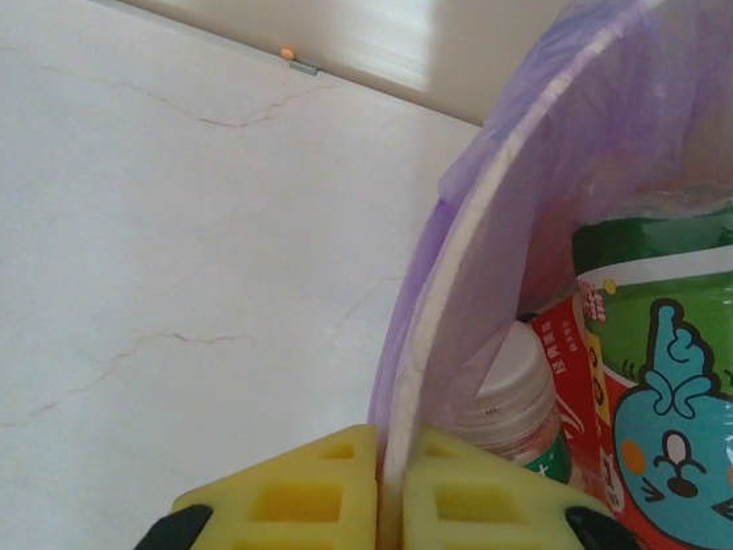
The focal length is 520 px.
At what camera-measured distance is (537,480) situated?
70 mm

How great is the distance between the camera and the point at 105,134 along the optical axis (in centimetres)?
40.6

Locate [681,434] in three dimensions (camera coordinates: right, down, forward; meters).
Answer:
(0.074, 0.038, 0.120)

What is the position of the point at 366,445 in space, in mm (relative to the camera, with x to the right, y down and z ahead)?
(0, 27, 81)

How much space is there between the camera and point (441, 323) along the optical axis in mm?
77

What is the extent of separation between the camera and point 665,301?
11.6 cm

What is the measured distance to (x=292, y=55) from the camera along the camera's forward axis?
0.43 m

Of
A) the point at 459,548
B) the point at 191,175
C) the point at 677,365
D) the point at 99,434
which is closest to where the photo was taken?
the point at 459,548

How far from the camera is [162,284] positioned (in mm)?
380

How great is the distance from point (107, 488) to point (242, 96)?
0.30 meters

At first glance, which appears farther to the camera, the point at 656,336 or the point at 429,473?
the point at 656,336

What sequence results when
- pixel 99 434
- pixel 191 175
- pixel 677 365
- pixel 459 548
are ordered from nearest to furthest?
pixel 459 548 → pixel 677 365 → pixel 99 434 → pixel 191 175

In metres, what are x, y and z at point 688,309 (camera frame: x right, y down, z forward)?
(0.072, 0.008, 0.112)

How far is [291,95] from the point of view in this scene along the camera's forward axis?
41.7cm

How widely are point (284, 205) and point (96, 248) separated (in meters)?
0.14

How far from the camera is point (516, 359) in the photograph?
0.474ft

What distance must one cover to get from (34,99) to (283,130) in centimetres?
20.0

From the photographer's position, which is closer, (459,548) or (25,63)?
(459,548)

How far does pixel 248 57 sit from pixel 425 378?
41.3 cm

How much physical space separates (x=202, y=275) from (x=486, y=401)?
28.7cm

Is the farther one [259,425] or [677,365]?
[259,425]

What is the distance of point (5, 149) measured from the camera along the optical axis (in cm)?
40.3

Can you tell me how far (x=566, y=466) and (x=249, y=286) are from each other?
271mm
